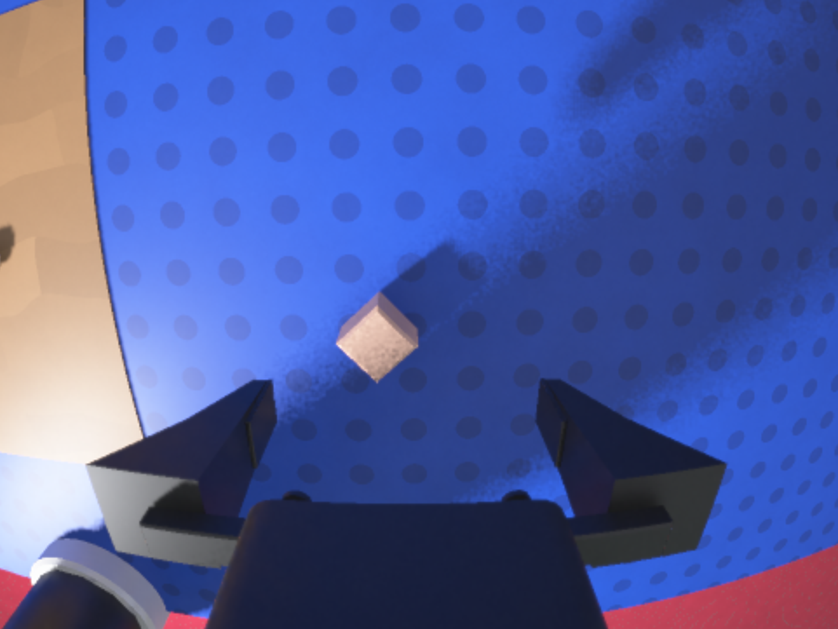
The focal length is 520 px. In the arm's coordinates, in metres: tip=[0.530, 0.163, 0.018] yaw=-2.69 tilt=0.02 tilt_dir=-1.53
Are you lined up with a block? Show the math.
Block: pixel (377, 337)
Where the gripper would land: (404, 312)
Gap right in the picture ≈ -0.010 m
Gap up in the picture ≈ -0.002 m
Picture right, in the arm's axes = (cos(yaw), sin(yaw)) = (cos(-2.69), sin(-2.69)) = (-0.900, -0.436)
Picture up, in the arm's axes = (-sin(yaw), cos(yaw)) = (0.436, -0.900)
Move = gap right * picture right + gap up * picture up = -0.010 * (-0.900, -0.436) + (-0.002) * (0.436, -0.900) = (0.008, 0.006) m
Target = tip + move = (0.530, 0.163) + (0.008, 0.006) = (0.538, 0.169) m
Length of the move = sqrt(0.008^2 + 0.006^2) = 0.010 m
Lined up (within 0.02 m)? 0.010 < 0.02, so yes
